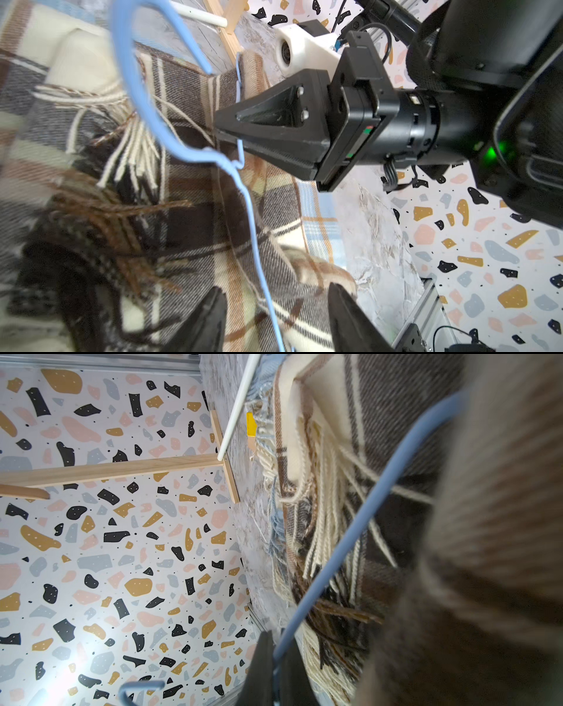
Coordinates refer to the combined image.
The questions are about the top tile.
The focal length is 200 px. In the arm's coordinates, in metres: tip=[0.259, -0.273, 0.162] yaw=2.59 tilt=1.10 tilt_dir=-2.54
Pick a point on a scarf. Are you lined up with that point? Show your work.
Scarf: pixel (198, 243)
Going straight down, the gripper lands at: (199, 294)
Error right in the image ~ -0.009 m
Error up in the image ~ 0.040 m
Image right, in the arm's axes = (cos(yaw), sin(yaw)) = (cos(2.59), sin(2.59)) = (-0.852, 0.524)
Image up, in the arm's axes = (-sin(yaw), cos(yaw)) = (-0.524, -0.852)
Move = error right * image right + error up * image up = -0.009 * (-0.852, 0.524) + 0.040 * (-0.524, -0.852) = (-0.013, -0.039) m
Goal = tip + move = (0.259, -0.273) + (-0.013, -0.039) = (0.246, -0.312) m
Length of the move = sqrt((-0.013)**2 + (-0.039)**2) = 0.041 m
Lined up (within 0.02 m)? 0.041 >= 0.02, so no
